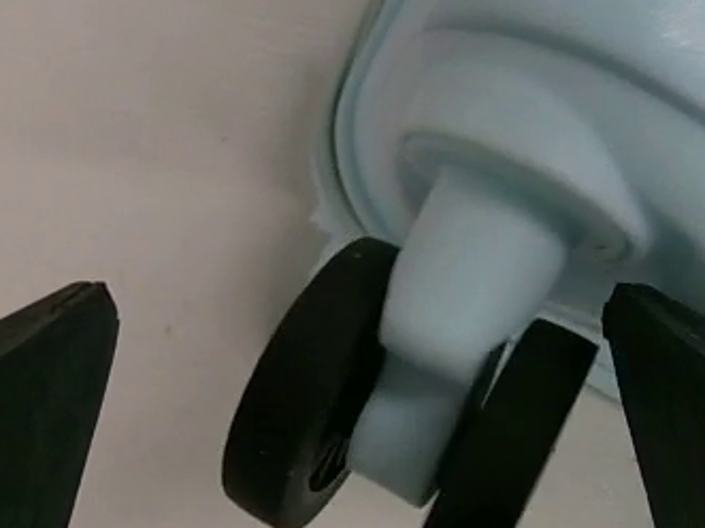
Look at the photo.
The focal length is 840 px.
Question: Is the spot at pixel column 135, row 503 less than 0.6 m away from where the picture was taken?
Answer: yes

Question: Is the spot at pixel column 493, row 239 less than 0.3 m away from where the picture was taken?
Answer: yes

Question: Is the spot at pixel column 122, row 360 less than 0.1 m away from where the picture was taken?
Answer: no

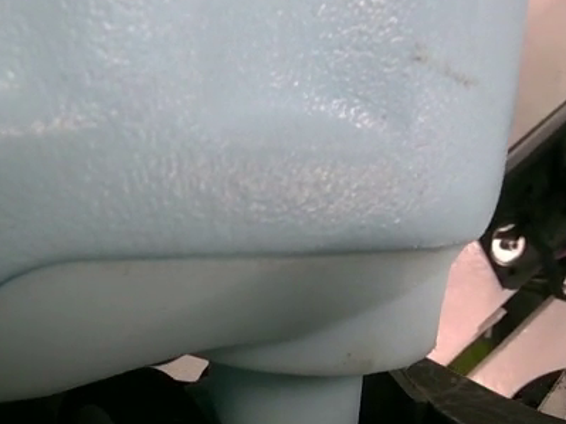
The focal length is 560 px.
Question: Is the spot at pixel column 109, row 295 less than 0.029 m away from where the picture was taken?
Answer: no

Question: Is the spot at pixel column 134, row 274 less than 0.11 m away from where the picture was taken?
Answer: yes

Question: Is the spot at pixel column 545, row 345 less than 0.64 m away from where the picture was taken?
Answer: yes

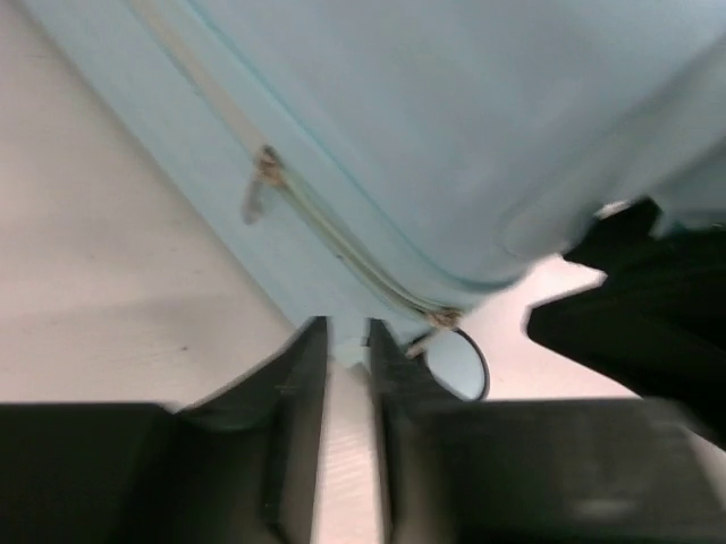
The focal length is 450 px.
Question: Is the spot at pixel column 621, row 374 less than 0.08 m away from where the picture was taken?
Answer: no

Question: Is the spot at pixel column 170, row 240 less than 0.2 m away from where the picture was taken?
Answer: no

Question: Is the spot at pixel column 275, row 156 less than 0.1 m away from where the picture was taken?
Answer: no

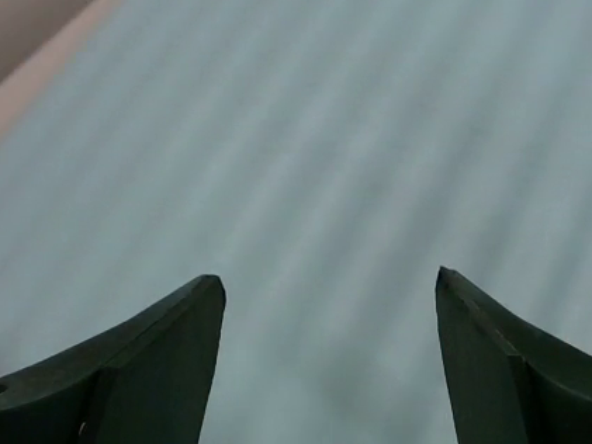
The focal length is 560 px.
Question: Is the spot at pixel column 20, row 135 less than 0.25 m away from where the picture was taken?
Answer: no

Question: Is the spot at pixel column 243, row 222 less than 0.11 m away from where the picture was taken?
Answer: no

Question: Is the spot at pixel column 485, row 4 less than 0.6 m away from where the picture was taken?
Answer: yes

